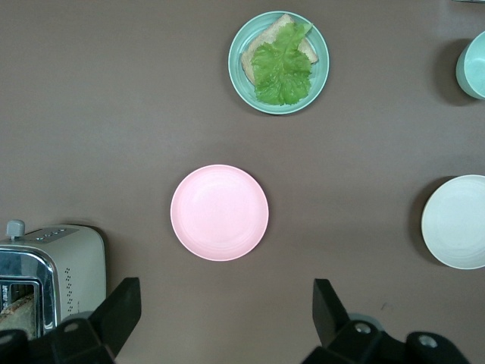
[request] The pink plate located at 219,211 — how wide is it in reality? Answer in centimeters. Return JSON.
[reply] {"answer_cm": 19.9}
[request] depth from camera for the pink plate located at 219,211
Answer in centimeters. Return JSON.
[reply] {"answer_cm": 61.7}
